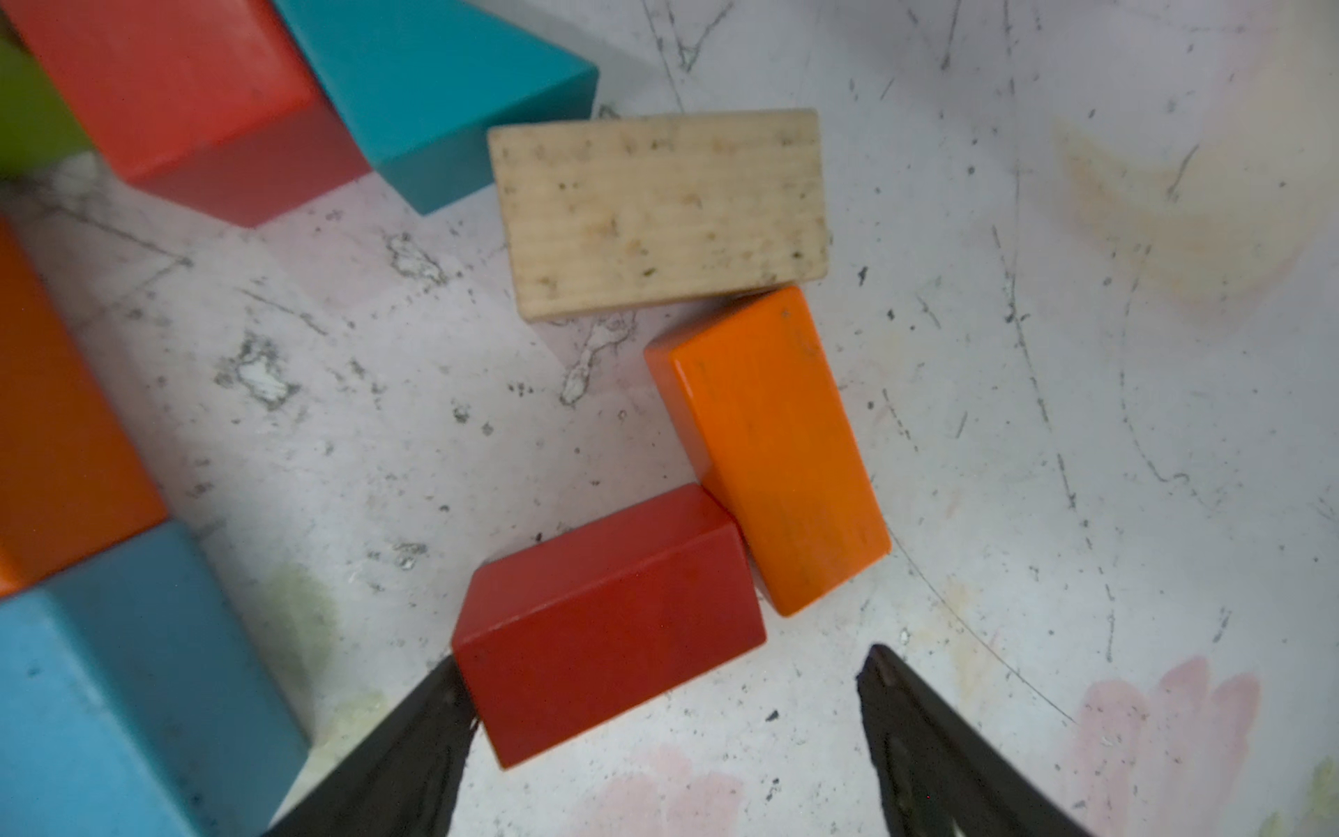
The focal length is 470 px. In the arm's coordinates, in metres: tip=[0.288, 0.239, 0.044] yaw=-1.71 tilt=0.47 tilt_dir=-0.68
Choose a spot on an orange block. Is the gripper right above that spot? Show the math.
Orange block: pixel (741, 373)
Where the gripper would land: (665, 679)
Offset right in the picture: about 0.013 m
Offset up in the picture: about 0.057 m
Picture right, in the arm's axes = (cos(yaw), sin(yaw)) = (cos(-1.71), sin(-1.71)) = (-0.139, -0.990)
Picture up, in the arm's axes = (-sin(yaw), cos(yaw)) = (0.990, -0.139)
Move = offset right * picture right + offset up * picture up = 0.013 * (-0.139, -0.990) + 0.057 * (0.990, -0.139) = (0.055, -0.021) m
Goal = tip + move = (0.288, 0.239) + (0.055, -0.021) = (0.343, 0.218) m
Distance to move = sqrt(0.055^2 + (-0.021)^2) = 0.059 m
Lined up (within 0.02 m)? 0.059 >= 0.02, so no
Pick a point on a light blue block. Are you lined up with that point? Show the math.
Light blue block: pixel (150, 736)
Where the gripper would land: (665, 679)
Offset right in the picture: about -0.087 m
Offset up in the picture: about 0.000 m
Picture right, in the arm's axes = (cos(yaw), sin(yaw)) = (cos(-1.71), sin(-1.71)) = (-0.139, -0.990)
Picture up, in the arm's axes = (-sin(yaw), cos(yaw)) = (0.990, -0.139)
Move = offset right * picture right + offset up * picture up = -0.087 * (-0.139, -0.990) + 0.000 * (0.990, -0.139) = (0.012, 0.086) m
Goal = tip + move = (0.288, 0.239) + (0.012, 0.086) = (0.300, 0.325) m
Distance to move = sqrt(0.012^2 + 0.086^2) = 0.087 m
Lined up (within 0.02 m)? 0.087 >= 0.02, so no
